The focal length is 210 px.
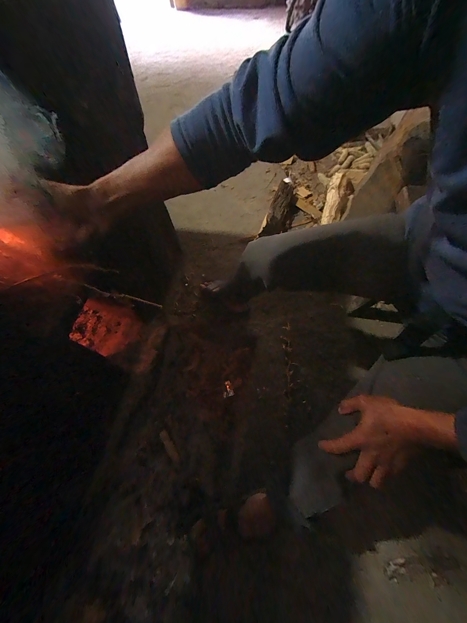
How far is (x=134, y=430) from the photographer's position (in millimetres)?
828

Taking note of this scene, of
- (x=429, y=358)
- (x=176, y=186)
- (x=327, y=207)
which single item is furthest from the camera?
(x=327, y=207)

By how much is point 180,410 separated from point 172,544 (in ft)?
1.339

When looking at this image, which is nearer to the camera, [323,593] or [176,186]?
[176,186]

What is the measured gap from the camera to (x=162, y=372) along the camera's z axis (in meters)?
0.947

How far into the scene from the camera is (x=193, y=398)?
3.090 ft

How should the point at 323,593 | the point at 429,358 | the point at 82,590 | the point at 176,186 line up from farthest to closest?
the point at 82,590, the point at 323,593, the point at 429,358, the point at 176,186

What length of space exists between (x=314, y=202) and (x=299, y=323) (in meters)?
0.718

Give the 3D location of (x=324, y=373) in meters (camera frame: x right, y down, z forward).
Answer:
(0.345, 0.235, 0.813)

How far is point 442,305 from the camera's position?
30.9 cm

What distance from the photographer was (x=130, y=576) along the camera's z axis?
2.174 ft

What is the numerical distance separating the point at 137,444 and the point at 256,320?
66.6 cm

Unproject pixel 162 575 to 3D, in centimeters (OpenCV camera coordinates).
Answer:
(-22.3, 83.6, 67.6)

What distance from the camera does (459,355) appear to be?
348 mm

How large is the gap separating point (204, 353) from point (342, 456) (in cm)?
70.6

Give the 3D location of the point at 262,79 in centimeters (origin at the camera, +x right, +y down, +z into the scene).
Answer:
(2.9, -23.5, 21.7)

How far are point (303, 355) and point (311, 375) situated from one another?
86 millimetres

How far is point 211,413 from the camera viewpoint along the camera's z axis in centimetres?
91.3

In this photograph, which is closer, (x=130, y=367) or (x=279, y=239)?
(x=279, y=239)

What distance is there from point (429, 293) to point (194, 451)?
0.881m

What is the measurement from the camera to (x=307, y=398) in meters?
0.758

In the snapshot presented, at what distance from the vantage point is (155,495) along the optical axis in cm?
75.7
